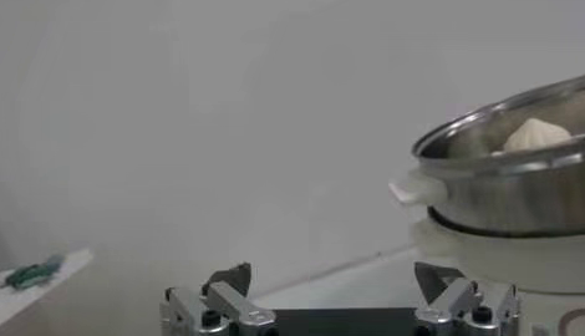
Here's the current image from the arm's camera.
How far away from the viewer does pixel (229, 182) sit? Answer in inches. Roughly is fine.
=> 30 inches
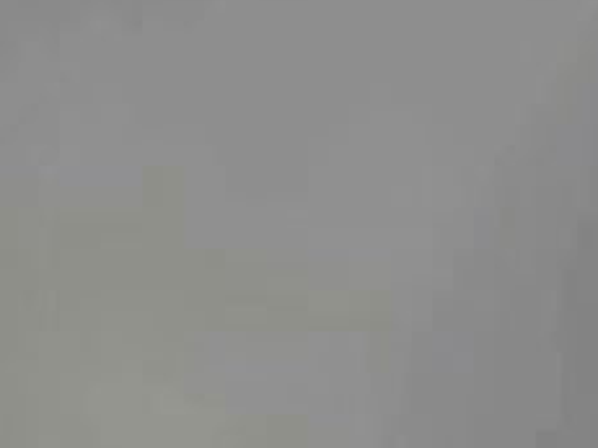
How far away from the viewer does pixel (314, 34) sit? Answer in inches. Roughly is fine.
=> 23 inches
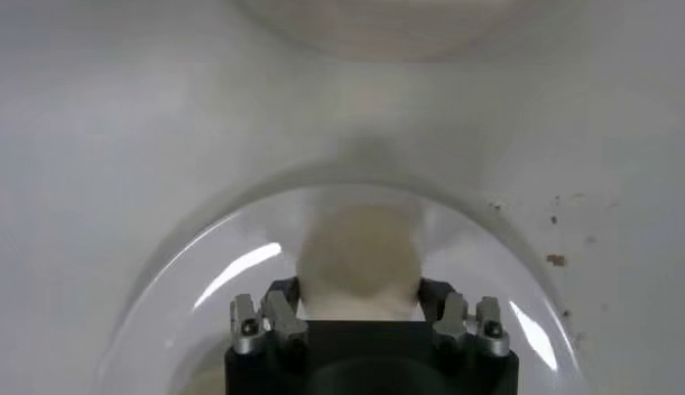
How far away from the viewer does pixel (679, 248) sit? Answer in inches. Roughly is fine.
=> 11 inches
